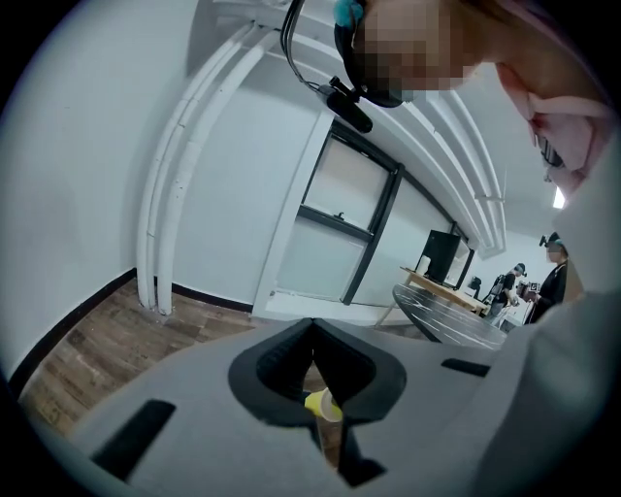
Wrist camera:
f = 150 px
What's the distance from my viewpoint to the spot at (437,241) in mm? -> 1198
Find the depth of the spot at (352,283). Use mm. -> 1568
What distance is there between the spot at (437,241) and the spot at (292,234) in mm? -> 1431
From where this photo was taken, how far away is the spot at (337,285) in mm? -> 1566
